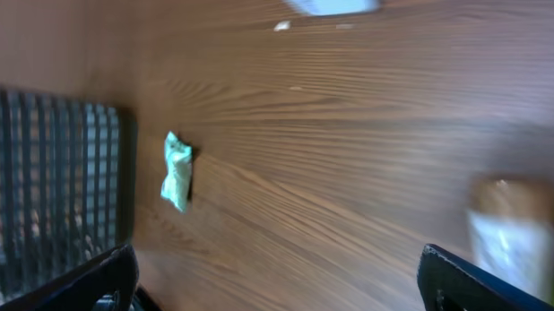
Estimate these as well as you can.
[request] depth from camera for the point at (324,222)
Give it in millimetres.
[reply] 356 millimetres
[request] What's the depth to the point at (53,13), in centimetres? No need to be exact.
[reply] 90 centimetres
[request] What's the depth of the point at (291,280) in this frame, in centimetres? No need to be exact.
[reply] 39 centimetres
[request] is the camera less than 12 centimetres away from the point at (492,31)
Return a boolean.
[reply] false
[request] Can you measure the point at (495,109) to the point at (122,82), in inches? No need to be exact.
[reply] 29 inches
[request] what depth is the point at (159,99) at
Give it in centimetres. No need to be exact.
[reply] 60 centimetres
